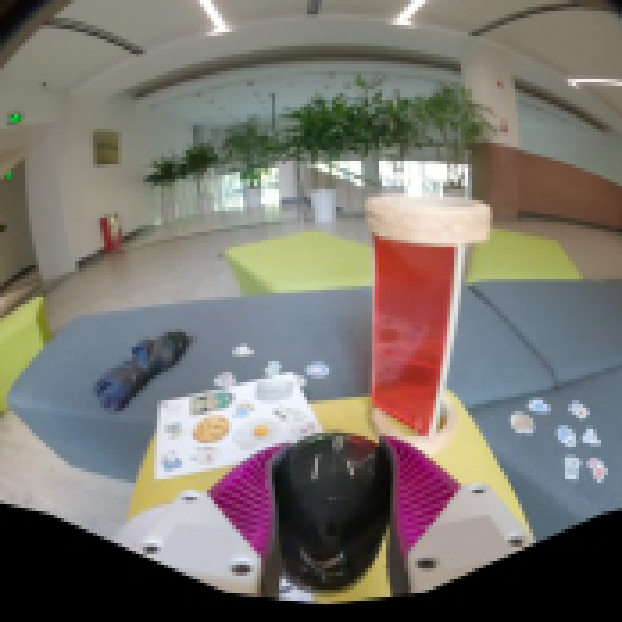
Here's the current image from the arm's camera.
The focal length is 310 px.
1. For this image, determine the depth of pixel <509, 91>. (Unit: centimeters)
Close to 297.8 cm.
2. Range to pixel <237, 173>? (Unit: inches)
Estimated at 220.9 in.
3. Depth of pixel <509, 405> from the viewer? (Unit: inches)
Roughly 15.5 in.
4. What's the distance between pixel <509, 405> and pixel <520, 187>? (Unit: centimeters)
Looks like 510.6 cm.
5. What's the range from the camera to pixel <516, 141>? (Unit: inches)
Roughly 131.4 in.
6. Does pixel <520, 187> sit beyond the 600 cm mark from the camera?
No.
